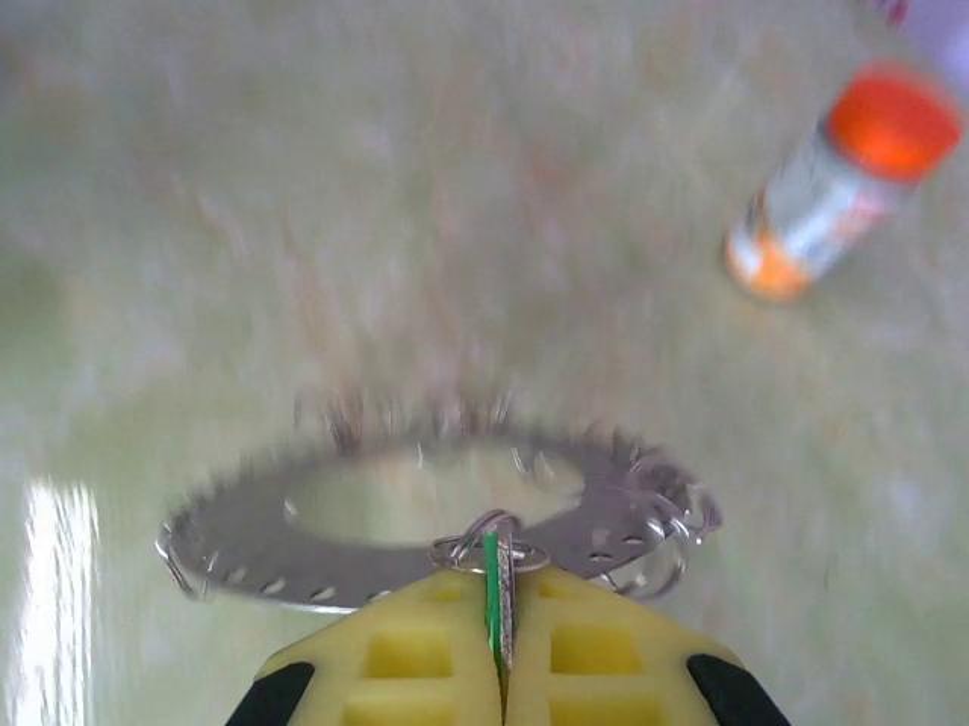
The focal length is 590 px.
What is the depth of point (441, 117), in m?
0.35
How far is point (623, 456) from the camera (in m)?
0.26
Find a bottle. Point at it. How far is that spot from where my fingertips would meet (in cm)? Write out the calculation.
Where the fingertips would meet: pixel (499, 594), depth ≈ 9.3 cm
Bottle: pixel (889, 129), depth ≈ 23.9 cm
Ahead = object depth - fingertip depth = 23.9 - 9.3 = 14.6 cm
Right of the fingertips ≈ 16.3 cm
Down from the fingertips ≈ -13.3 cm
Distance = sqrt(ahead^2 + right^2 + down^2) = sqrt(14.6^2 + 16.3^2 + (-13.3)^2) = 25.6 cm
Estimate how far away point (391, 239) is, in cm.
29.3
